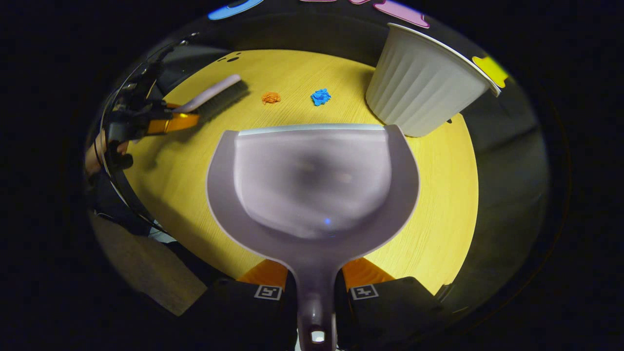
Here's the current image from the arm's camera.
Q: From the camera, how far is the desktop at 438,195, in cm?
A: Estimated at 22.2 centimetres.
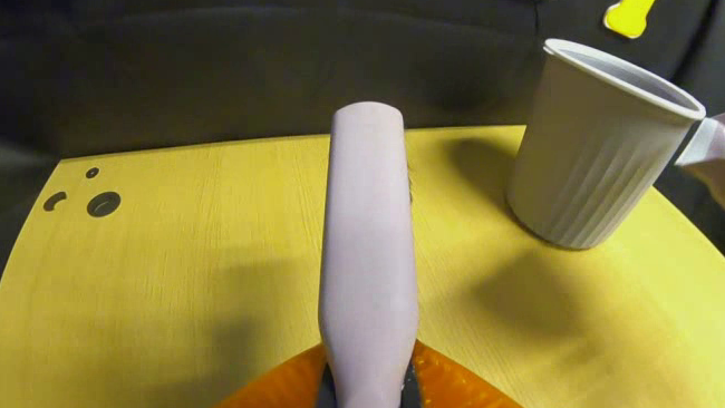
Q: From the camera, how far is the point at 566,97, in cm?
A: Estimated at 30.7 centimetres.
